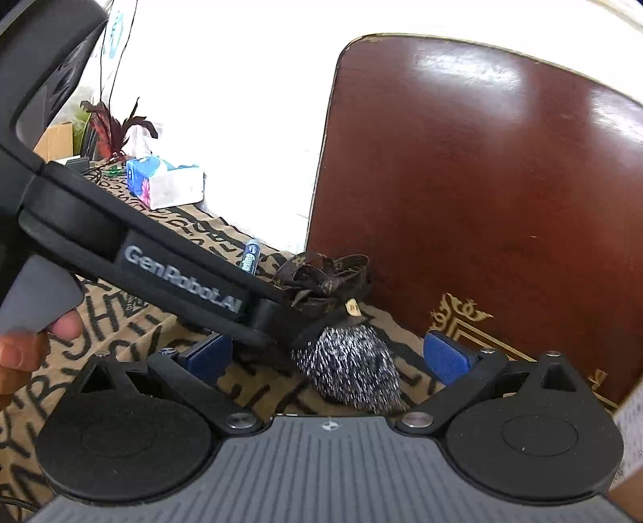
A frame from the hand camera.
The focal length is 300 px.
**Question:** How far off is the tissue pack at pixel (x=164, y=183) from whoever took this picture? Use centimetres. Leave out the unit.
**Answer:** 40.3

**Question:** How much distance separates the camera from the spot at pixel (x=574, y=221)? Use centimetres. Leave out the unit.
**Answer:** 16.5

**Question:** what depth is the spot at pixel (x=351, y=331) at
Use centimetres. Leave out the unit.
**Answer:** 19.1

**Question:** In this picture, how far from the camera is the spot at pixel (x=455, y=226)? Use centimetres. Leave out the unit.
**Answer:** 23.1

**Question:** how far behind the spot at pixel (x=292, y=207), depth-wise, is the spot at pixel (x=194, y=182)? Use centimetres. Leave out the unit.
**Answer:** 7.8

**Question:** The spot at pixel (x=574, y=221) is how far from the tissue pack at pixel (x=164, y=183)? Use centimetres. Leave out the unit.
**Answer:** 49.6

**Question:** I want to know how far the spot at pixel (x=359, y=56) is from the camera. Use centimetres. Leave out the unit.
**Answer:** 24.4

